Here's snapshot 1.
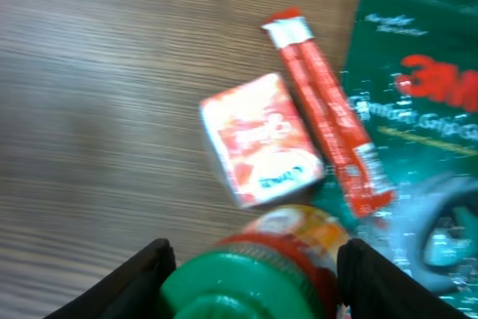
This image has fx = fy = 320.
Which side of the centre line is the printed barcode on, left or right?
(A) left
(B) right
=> B
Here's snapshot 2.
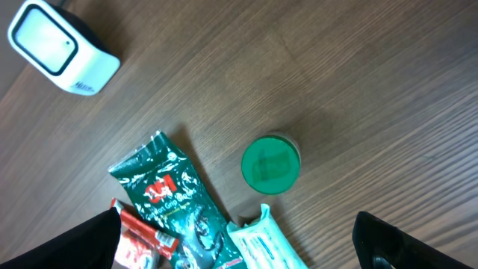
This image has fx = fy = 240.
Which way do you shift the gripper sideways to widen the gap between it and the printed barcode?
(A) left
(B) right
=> B
